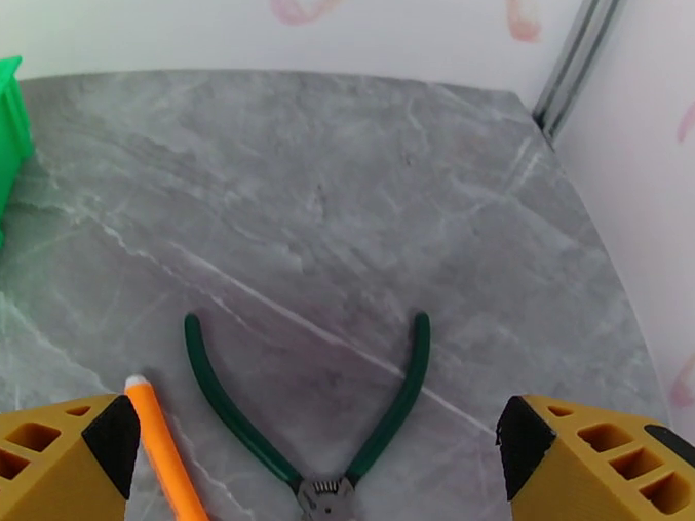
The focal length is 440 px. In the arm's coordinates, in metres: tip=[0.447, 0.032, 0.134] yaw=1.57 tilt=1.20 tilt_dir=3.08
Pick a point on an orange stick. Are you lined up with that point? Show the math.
Orange stick: pixel (160, 448)
Spot straight below the gripper: (288, 477)
Error right in the image ≈ -0.062 m
Error up in the image ≈ 0.008 m
Image right, in the arm's axes = (cos(yaw), sin(yaw)) = (cos(1.57), sin(1.57)) = (0.001, 1.000)
Image up, in the arm's axes = (-sin(yaw), cos(yaw)) = (-1.000, 0.001)
Move = error right × image right + error up × image up = -0.062 × (0.001, 1.000) + 0.008 × (-1.000, 0.001) = (-0.008, -0.062) m
Target = tip + move = (0.447, 0.032) + (-0.008, -0.062) = (0.439, -0.030) m
Length of the move = √((-0.008)² + (-0.062)²) = 0.063 m
Lined up (within 0.02 m)? 0.063 ≥ 0.02, so no
